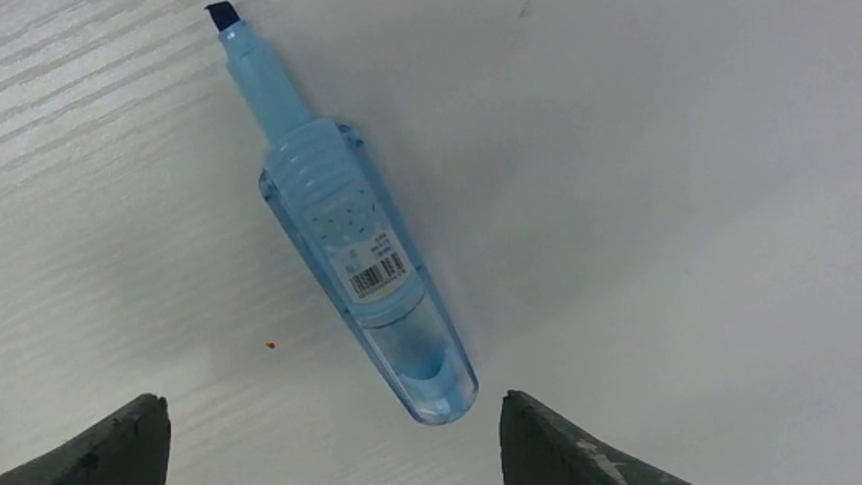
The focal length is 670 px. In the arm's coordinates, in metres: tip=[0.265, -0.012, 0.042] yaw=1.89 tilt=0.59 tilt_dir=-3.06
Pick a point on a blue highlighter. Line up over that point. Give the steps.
Blue highlighter: at (364, 248)
Spot straight below the gripper: (315, 359)
Offset right in the image: about 0.010 m
Offset up in the image: about 0.034 m
Image right, in the arm's axes = (cos(yaw), sin(yaw)) = (cos(1.89), sin(1.89)) = (-0.314, 0.949)
Image up, in the arm's axes = (-sin(yaw), cos(yaw)) = (-0.949, -0.314)
Move = offset right * image right + offset up * image up = 0.010 * (-0.314, 0.949) + 0.034 * (-0.949, -0.314) = (-0.035, -0.001) m
Target = tip + move = (0.265, -0.012) + (-0.035, -0.001) = (0.230, -0.013) m
Length of the move = sqrt((-0.035)^2 + (-0.001)^2) = 0.035 m
Already lined up (within 0.02 m)? 0.035 >= 0.02, so no
